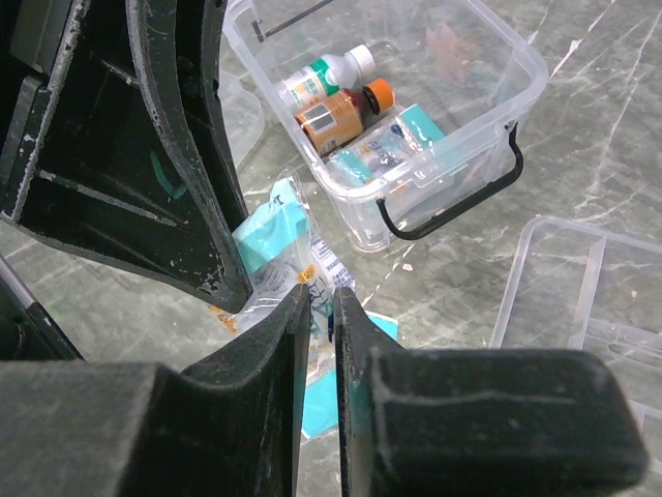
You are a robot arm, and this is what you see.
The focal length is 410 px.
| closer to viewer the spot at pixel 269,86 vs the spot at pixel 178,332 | The spot at pixel 269,86. |
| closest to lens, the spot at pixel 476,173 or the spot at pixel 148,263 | The spot at pixel 148,263. |
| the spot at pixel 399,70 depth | 16.7 in. |
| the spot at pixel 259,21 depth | 13.7 in. |
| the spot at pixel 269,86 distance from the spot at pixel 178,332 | 9.0 in. |
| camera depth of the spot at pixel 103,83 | 4.7 in. |
